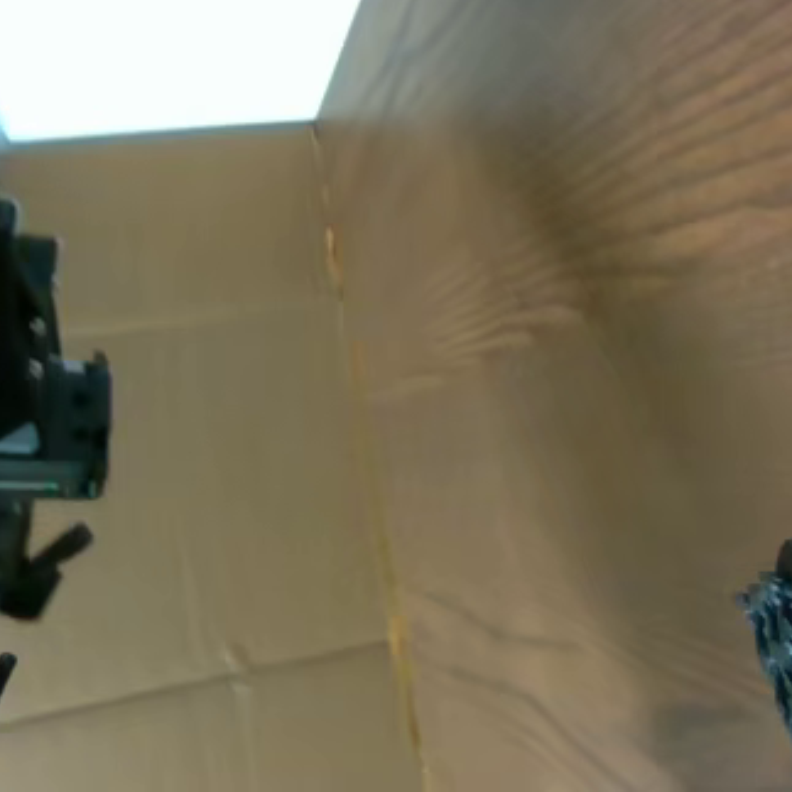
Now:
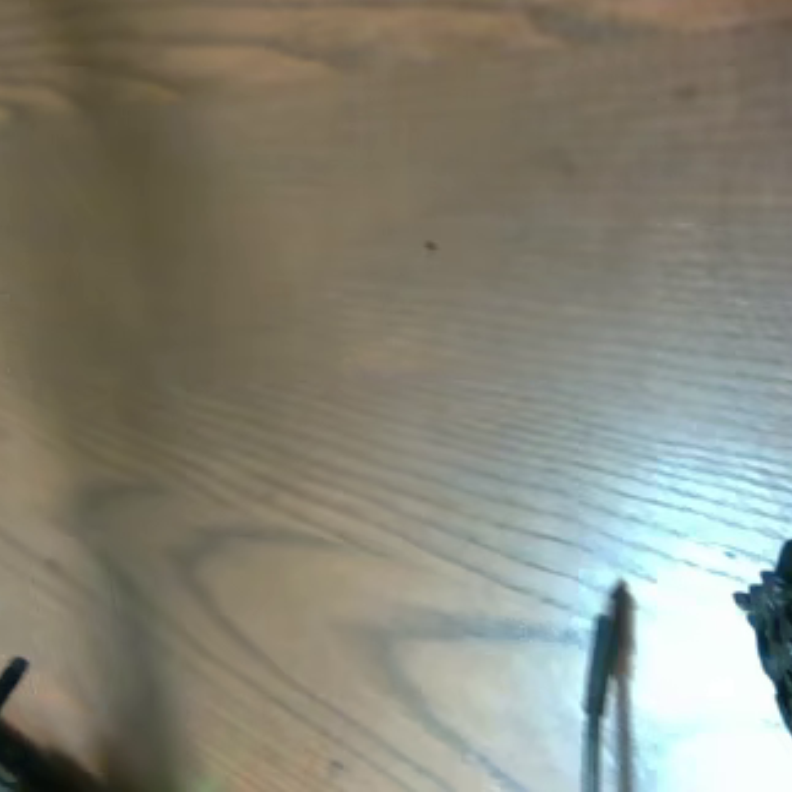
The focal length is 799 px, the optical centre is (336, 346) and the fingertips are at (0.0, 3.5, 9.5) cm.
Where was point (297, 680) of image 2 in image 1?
out of view
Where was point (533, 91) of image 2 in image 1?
out of view
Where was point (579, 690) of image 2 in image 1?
out of view
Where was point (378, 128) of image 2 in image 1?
out of view
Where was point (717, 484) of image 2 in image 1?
out of view
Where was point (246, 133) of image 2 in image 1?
[748, 299]
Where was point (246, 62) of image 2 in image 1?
[732, 227]
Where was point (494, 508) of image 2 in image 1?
out of view
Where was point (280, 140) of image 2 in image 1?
[789, 297]
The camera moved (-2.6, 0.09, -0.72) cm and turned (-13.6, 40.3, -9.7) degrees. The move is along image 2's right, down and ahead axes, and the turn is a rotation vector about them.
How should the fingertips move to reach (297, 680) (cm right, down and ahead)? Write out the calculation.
In image 1: out of view, so can't triangulate
Depth ≈ 33.7 cm
Right of the camera = (x − centre x) × depth / focal length = (297 − 336) × 33.7 / 799 = -1.6 cm
Down from the camera = (y − centre y) × depth / focal length = (680 − 346) × 33.7 / 799 = 14.1 cm
Offset = (right, down, depth) − fingertips = (-1.6, 14.1, 33.7) − (0.0, 3.5, 9.5) = (-1.6, 10.6, 24.2) cm
Between the fingers? no
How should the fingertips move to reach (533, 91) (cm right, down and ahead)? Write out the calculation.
In image 1: out of view, so can't triangulate
Depth ≈ 24.2 cm
Right of the camera = (x − centre x) × depth / focal length = (533 − 336) × 24.2 / 799 = 6.0 cm
Down from the camera = (y − centre y) × depth / focal length = (91 − 346) × 24.2 / 799 = -7.7 cm
Offset = (right, down, depth) − fingertips = (6.0, -7.7, 24.2) − (0.0, 3.5, 9.5) = (6.0, -11.2, 14.7) cm
Between the fingers? no
